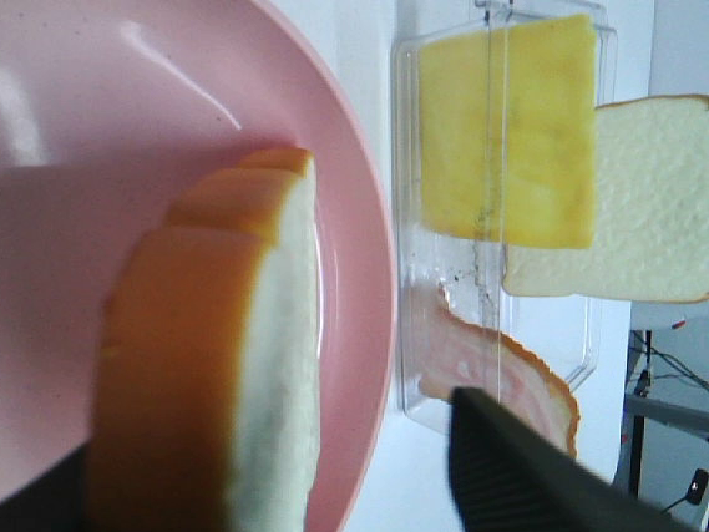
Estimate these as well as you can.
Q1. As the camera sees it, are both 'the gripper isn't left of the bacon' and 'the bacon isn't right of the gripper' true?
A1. no

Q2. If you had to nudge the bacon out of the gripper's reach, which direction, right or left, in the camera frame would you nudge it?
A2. right

